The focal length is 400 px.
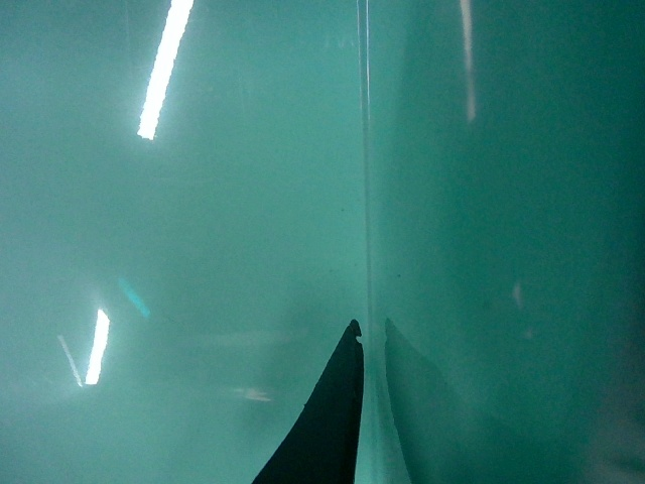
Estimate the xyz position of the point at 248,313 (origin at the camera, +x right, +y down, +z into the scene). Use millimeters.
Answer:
(-24, 19, 120)

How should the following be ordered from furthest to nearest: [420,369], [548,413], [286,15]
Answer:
[286,15] > [420,369] > [548,413]

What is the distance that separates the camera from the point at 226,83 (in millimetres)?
109

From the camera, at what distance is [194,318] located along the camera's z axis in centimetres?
12.3

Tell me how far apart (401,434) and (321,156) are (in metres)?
0.073

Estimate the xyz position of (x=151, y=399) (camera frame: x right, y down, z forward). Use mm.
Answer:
(-56, 48, 129)

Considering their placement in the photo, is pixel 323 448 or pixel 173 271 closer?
pixel 323 448

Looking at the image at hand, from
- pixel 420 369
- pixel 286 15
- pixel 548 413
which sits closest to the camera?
pixel 548 413

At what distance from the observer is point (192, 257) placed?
0.393 ft

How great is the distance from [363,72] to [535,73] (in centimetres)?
5.4

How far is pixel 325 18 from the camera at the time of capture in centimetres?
10.6

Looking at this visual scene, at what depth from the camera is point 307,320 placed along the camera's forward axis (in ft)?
0.384

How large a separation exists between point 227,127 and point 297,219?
0.032m

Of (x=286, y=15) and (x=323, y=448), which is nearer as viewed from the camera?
(x=323, y=448)

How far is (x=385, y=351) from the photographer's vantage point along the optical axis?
0.339 ft

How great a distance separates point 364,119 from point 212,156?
0.044 meters

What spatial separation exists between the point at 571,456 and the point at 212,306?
9.5 cm

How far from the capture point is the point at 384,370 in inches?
4.06

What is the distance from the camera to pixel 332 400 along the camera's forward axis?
0.244 feet

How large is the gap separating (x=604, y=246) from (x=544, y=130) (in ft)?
0.064

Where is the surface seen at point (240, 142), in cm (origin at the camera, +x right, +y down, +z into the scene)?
(-2.4, -3.0, 11.2)

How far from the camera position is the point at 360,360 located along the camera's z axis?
8.8 cm
